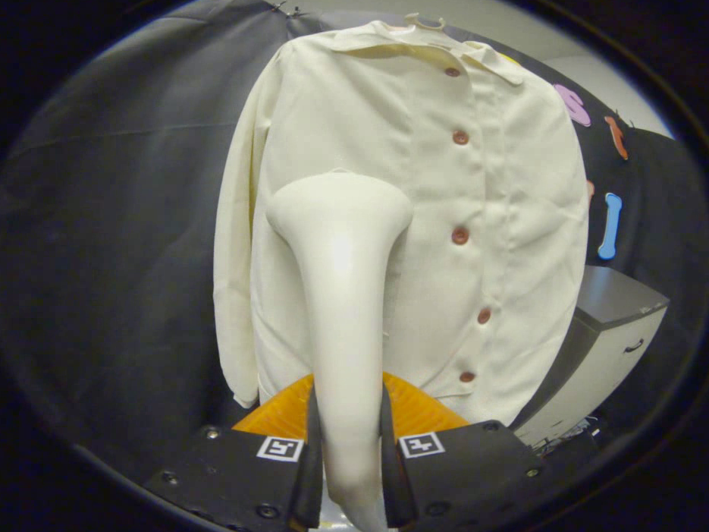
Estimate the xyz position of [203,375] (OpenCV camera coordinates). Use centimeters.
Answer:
(-26.2, 21.4, 33.2)

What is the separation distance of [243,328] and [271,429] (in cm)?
19.5

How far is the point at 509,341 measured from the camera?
0.207 meters

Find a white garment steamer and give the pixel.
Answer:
(338,294)

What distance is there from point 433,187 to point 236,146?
20.3 centimetres

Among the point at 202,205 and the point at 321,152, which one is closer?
the point at 321,152

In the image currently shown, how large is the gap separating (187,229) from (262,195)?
0.197 m

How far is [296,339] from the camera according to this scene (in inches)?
8.56

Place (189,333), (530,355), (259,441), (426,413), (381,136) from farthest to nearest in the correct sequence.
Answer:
(189,333)
(530,355)
(381,136)
(426,413)
(259,441)

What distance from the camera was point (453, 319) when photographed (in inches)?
7.97

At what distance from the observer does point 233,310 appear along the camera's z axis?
242 mm

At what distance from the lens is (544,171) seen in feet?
0.584

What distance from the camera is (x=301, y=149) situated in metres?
0.193

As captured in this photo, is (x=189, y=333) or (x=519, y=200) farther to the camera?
(x=189, y=333)

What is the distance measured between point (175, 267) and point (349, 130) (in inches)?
12.39

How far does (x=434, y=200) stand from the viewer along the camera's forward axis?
19.3 centimetres

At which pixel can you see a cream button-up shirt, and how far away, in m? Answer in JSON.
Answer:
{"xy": [506, 218], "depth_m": 0.191}

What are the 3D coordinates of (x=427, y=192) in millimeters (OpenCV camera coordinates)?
(61, -71, 193)

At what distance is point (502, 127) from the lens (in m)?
0.173
